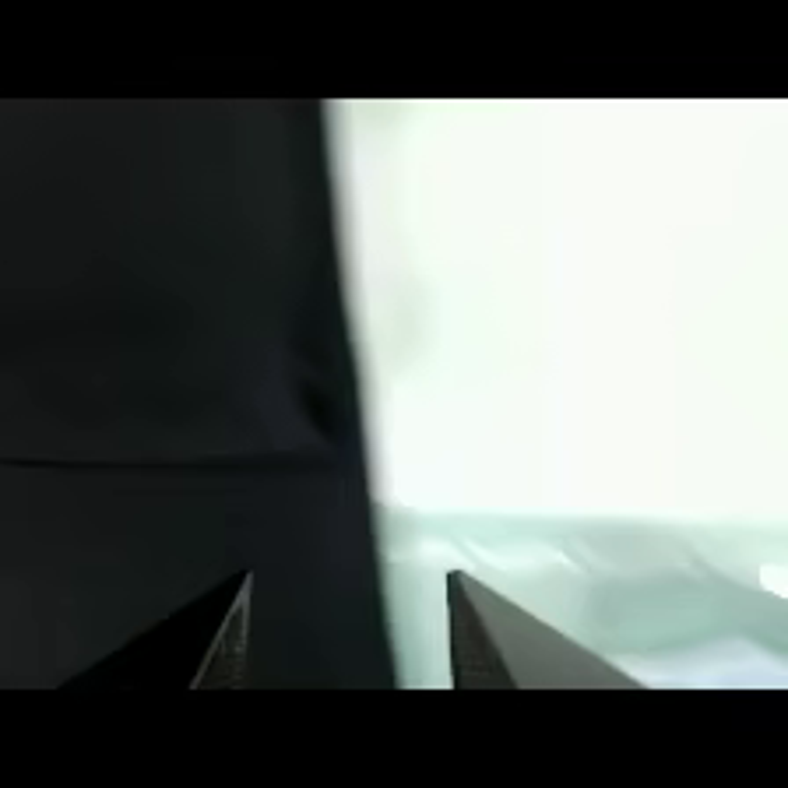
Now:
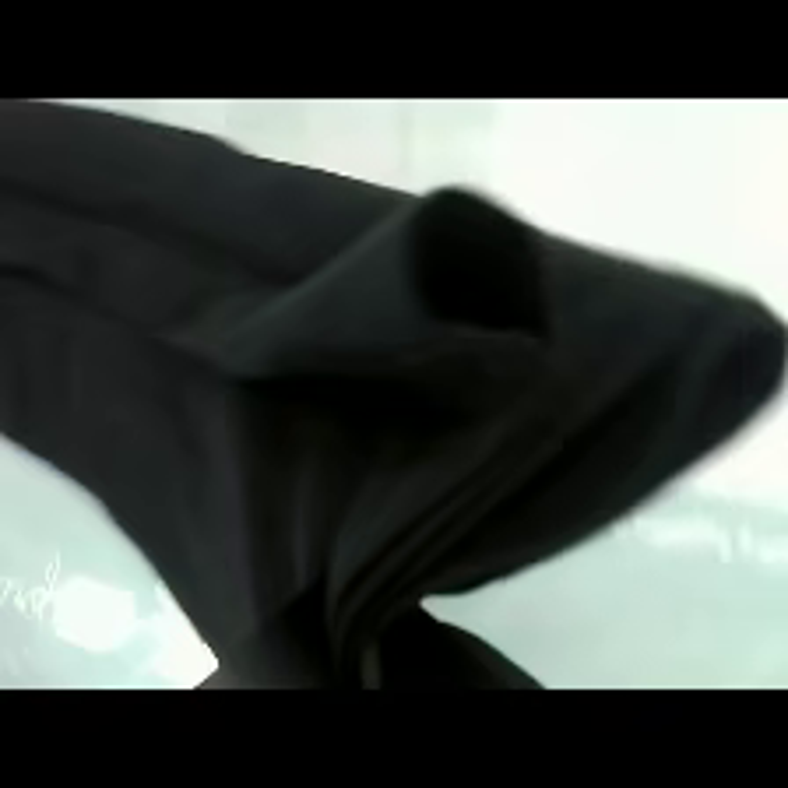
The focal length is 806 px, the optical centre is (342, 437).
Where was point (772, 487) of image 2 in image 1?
[409, 477]
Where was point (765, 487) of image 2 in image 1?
[403, 478]
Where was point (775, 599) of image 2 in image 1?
[446, 569]
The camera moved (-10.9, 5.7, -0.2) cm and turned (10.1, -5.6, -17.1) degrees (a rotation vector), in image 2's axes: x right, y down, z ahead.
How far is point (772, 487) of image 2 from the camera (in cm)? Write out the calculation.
Match in image 1: (409, 477)
Lens distortion: small
Without the rotation = (409, 477) rotated by (-10.1, 5.6, 17.1) degrees = (454, 652)
Disparity in x = 454 - 772 = -318 px
Pixels from centre = 454 - 342 = 112 px
Depth = (focal length * move right - pixels from centre * move ahead) / disparity = (806 * (-10.9) - 112 * (-0.2)) / (-318) = (-8785.4 - (-22.4)) / (-318) = -8763 / (-318) = 27.6 cm
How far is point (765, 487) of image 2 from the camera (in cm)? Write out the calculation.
Match in image 1: (403, 478)
Lens distortion: small
Without the rotation = (403, 478) rotated by (-10.1, 5.6, 17.1) degrees = (448, 652)
Disparity in x = 448 - 765 = -317 px
Pixels from centre = 448 - 342 = 106 px
Depth = (focal length * move right - pixels from centre * move ahead) / disparity = (806 * (-10.9) - 106 * (-0.2)) / (-317) = (-8785.4 - (-21.2)) / (-317) = -8764.2 / (-317) = 27.6 cm
